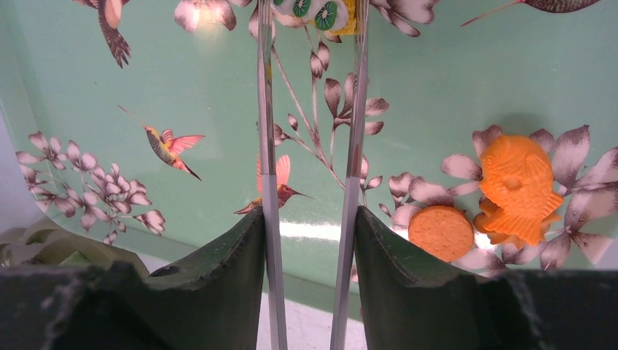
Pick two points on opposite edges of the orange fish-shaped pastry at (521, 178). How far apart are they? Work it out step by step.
Actual size ≈ 5.8 cm
Endpoints: (520, 238), (522, 136)
Apparent size = sqrt((522 - 520)^2 + (238 - 136)^2) = 102 px
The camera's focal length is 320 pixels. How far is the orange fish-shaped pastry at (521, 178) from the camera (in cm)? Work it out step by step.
Depth = focal length * actual size / apparent size = 320 * 5.8 / 102 = 18.2 cm
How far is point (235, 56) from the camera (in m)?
0.20
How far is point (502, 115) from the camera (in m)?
0.18
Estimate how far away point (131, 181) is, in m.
0.28
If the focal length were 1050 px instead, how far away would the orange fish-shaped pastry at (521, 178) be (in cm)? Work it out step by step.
Depth = focal length * actual size / apparent size = 1050 * 5.8 / 102 = 59.7 cm
